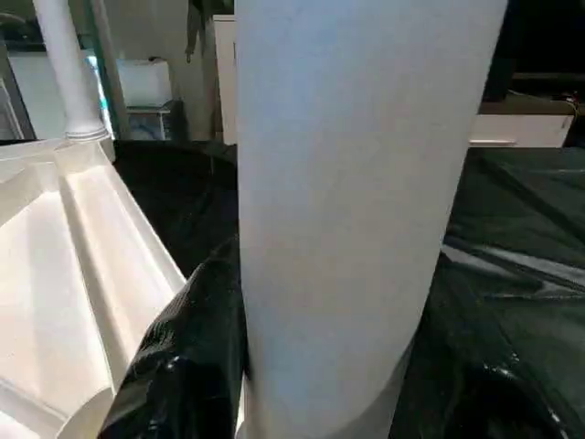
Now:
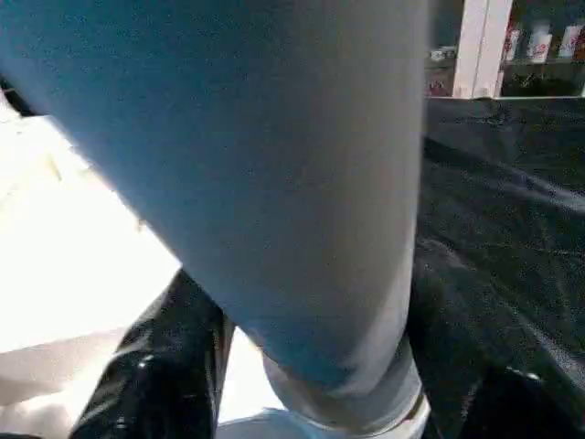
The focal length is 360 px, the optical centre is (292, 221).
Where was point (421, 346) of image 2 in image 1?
on the gripper
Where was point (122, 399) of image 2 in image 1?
on the gripper
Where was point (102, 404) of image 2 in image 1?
on the gripper
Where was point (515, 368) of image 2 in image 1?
on the gripper
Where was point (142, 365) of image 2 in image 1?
on the gripper
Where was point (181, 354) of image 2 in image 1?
on the gripper
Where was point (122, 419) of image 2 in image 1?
on the gripper
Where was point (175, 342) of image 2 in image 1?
on the gripper
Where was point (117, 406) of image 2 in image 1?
on the gripper
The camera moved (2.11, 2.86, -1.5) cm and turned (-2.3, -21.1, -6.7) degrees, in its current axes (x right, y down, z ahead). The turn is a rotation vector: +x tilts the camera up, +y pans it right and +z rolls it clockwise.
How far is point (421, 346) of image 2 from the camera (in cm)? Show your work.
In image 1: it moves with the camera, so can't triangulate
Depth ~ 7.9 cm
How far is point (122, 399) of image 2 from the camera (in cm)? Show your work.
In image 1: it moves with the camera, so can't triangulate
Depth ~ 5.4 cm
